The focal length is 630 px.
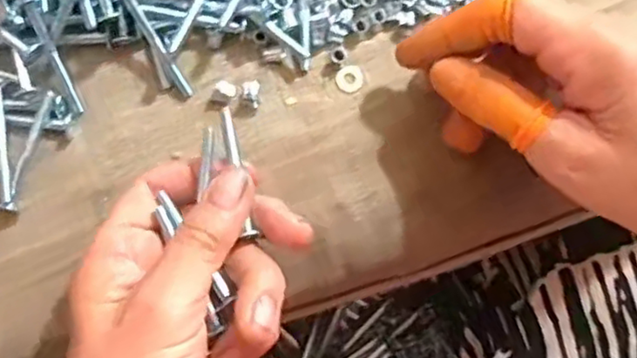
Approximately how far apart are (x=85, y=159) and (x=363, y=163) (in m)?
0.128

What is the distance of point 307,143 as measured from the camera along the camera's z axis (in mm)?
292

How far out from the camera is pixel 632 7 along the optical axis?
0.327m

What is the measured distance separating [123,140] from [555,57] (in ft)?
0.609

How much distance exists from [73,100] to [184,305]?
11.7 centimetres

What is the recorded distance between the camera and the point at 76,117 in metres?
0.279

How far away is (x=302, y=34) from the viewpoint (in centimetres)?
29.5

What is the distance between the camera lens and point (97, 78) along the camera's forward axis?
0.285 m

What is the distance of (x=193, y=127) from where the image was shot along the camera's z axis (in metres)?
0.288

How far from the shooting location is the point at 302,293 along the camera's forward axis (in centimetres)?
29.6

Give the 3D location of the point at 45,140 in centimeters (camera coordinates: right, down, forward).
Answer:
(-12.6, -1.8, 27.8)

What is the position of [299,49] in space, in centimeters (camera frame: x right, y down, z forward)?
(-1.0, -6.1, 29.1)

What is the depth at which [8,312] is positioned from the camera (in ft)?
0.878

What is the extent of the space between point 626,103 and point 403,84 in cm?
10.5

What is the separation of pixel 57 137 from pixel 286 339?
280 mm

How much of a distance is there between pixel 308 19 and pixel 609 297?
0.269 metres

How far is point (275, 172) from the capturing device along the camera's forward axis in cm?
28.7

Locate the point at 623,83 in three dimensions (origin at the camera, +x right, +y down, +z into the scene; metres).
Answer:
(0.105, -0.034, 0.227)
